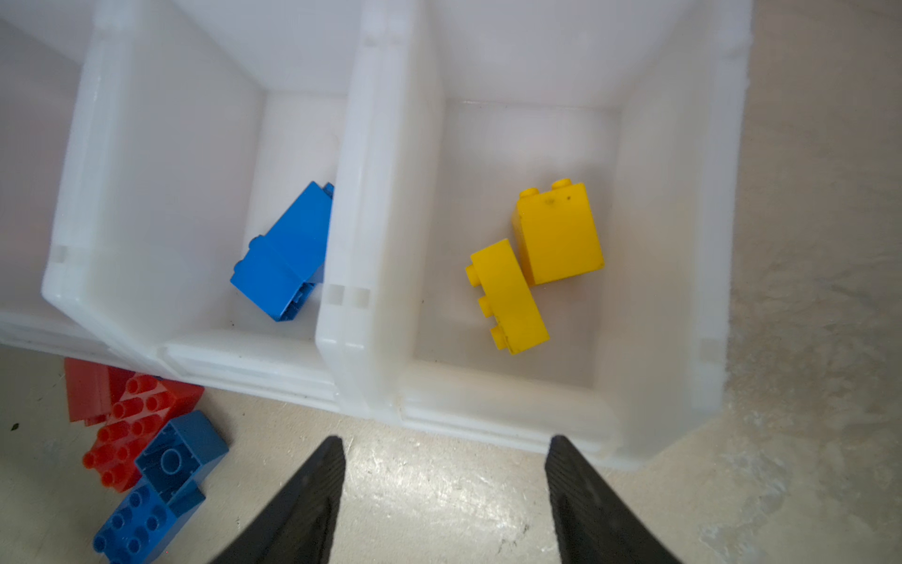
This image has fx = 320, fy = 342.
Q1. If the blue lego at (136, 533) is handed over to where the yellow lego at (509, 302) sits, which way does it travel in the image, left or right?
A: left B: right
A1. B

Q2. Is the small blue plastic brick at (186, 451)'s pixel x-coordinate greater than half the image width?
A: no B: yes
A2. A

Q3. Is a small rightward camera yaw a good way to centre the small blue plastic brick at (186, 451)?
A: yes B: no
A3. B

Q4. Going sideways from the right border of the picture to the yellow lego at (509, 302), would the path cross the blue lego at (136, 533)'s horizontal position?
A: no B: yes
A4. A

